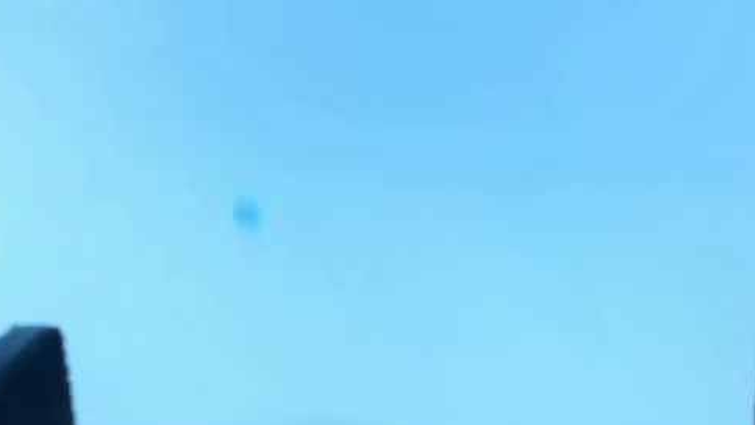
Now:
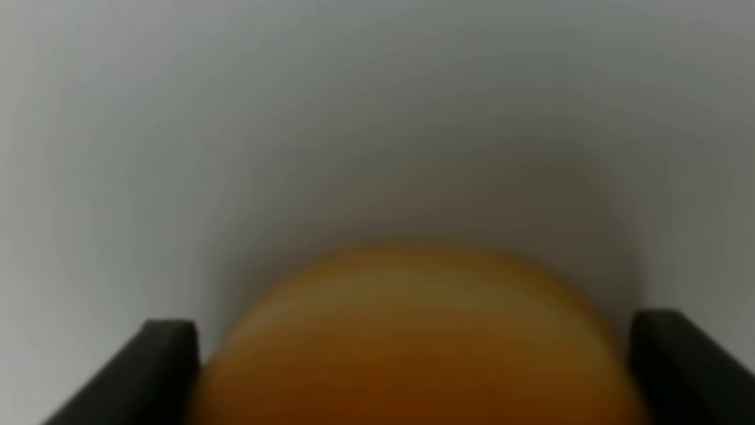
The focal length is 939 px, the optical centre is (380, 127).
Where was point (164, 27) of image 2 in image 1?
[238, 398]
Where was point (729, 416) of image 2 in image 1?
on the gripper
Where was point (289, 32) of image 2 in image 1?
[293, 412]
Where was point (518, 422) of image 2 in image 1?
out of view
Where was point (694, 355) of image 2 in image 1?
on the gripper
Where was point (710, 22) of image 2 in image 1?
out of view
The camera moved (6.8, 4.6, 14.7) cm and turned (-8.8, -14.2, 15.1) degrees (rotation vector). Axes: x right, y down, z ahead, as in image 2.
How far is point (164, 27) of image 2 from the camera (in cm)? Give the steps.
Match in image 1: (238, 398)
Lens distortion: small
Corrected for the turn = (238, 398) rotated by (8.8, 14.2, -15.1) degrees = (525, 245)
Shift in x = 525 - 164 = 361 px
Pixels from centre = 525 - 380 = 145 px
Depth = (focal length * move right - pixels from centre * move ahead) / shift = (939 * 6.8 - 145 * 14.7) / 361 = (6385.2 - 2131.5) / 361 = 4253.7 / 361 = 11.8 cm
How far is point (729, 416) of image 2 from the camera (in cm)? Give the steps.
Match in image 1: it moves with the camera, so can't triangulate
Depth by eye ~ 9.8 cm
